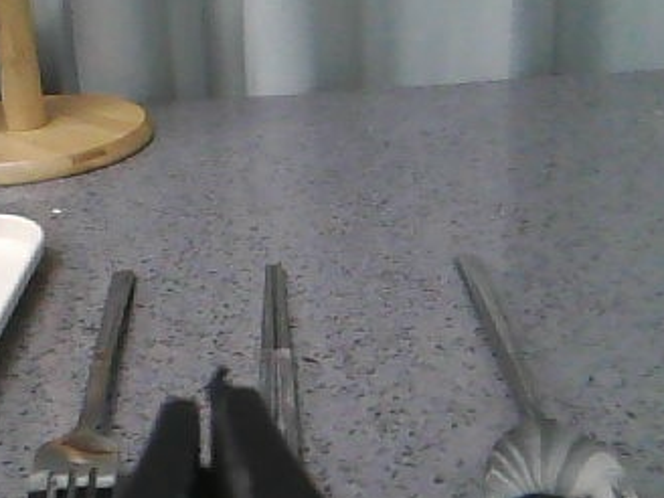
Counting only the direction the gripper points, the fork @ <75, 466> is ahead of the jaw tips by 0.124m.
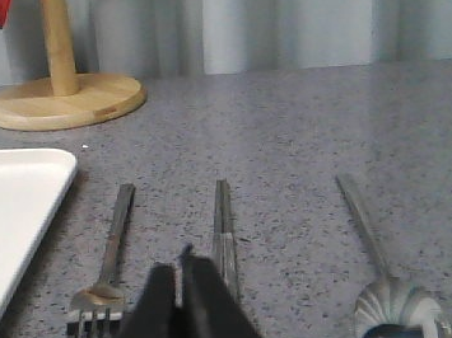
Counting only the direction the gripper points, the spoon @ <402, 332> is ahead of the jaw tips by 0.111m.
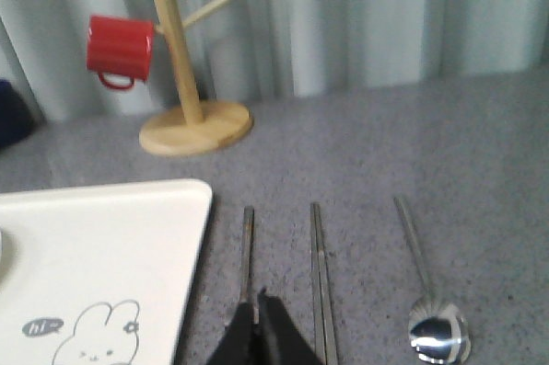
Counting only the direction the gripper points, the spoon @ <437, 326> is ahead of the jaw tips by 0.154m.
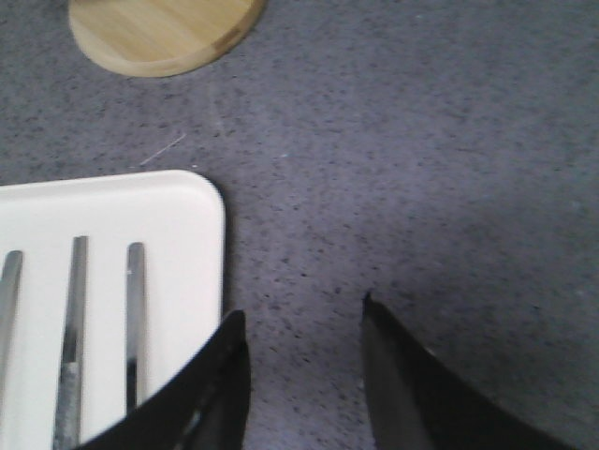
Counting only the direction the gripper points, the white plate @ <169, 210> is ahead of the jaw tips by 0.172m.
